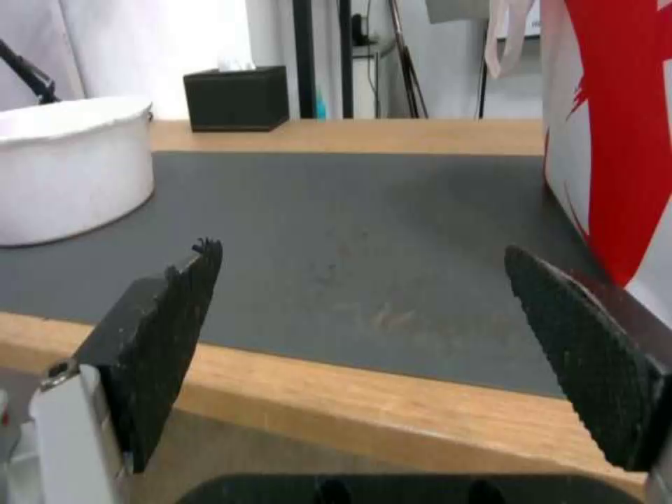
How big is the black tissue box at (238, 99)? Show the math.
True size ≈ 22.5 cm
Opposite edges: (187, 103), (287, 97)
Size in pixels = √((287 − 187)² + (103 − 97)²) = 100 px
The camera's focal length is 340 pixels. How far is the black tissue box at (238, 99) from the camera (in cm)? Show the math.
Distance from the camera = focal length × true size / size in pixels = 340 × 22.5 / 100 = 76.5 cm
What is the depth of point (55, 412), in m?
0.06
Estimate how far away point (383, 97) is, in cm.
214.0
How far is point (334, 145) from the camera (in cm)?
63.0
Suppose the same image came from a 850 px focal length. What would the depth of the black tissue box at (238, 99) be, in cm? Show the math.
Distance from the camera = focal length × true size / size in pixels = 850 × 22.5 / 100 = 191.2 cm
